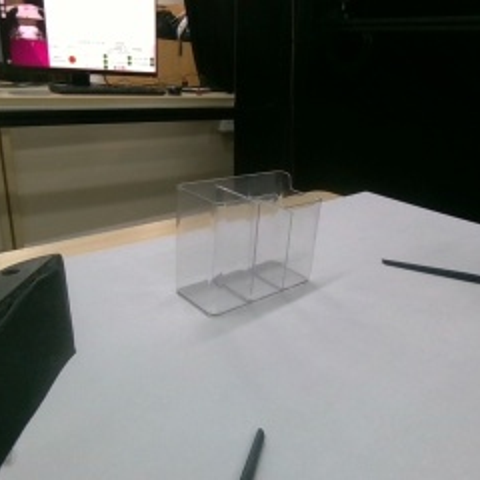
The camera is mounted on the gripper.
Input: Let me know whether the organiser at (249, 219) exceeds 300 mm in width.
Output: no
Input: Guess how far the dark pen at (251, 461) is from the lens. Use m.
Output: 0.230 m
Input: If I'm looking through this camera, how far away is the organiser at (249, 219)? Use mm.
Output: 353 mm
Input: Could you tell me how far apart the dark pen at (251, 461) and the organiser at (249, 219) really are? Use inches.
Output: 7.2 in
